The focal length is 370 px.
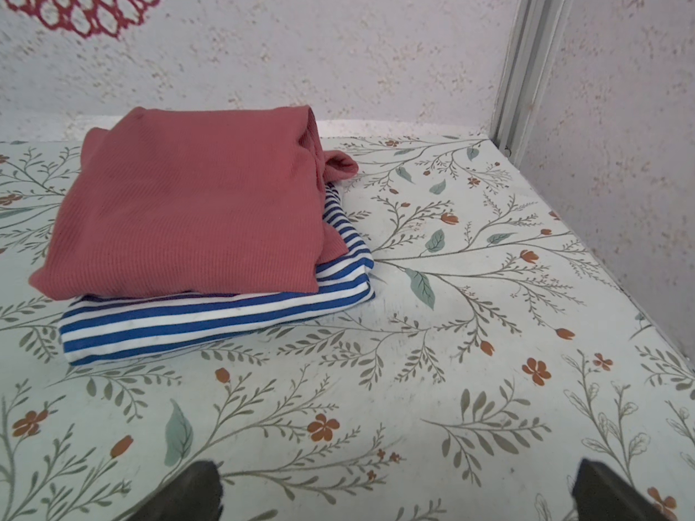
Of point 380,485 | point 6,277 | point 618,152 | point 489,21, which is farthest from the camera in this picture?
point 489,21

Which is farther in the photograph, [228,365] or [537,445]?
[228,365]

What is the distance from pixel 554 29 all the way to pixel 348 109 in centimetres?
25.0

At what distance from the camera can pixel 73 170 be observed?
37.7 centimetres

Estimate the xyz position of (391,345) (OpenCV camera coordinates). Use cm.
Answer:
(2.9, 5.0, 22.7)

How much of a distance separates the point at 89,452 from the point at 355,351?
133mm

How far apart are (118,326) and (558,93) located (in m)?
0.457

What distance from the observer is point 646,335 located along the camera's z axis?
0.224 metres

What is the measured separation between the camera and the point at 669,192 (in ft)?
0.890

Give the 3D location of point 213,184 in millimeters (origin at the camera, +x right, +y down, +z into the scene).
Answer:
(-84, -46, 260)

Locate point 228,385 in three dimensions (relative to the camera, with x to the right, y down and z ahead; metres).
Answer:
(-0.063, 0.064, 0.213)

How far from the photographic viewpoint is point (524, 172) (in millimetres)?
472

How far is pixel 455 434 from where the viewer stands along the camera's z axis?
18.4 cm

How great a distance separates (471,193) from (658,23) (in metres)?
0.196

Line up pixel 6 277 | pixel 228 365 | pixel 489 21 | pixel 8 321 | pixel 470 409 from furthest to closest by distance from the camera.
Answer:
pixel 489 21 → pixel 6 277 → pixel 8 321 → pixel 228 365 → pixel 470 409

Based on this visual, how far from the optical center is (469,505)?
160mm

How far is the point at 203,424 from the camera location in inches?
7.73

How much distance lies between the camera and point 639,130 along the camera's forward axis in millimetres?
298

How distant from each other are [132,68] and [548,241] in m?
0.448

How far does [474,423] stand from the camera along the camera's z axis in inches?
7.37

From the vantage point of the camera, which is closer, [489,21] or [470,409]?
[470,409]

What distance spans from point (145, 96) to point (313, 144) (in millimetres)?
253

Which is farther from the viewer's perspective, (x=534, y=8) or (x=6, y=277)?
(x=534, y=8)
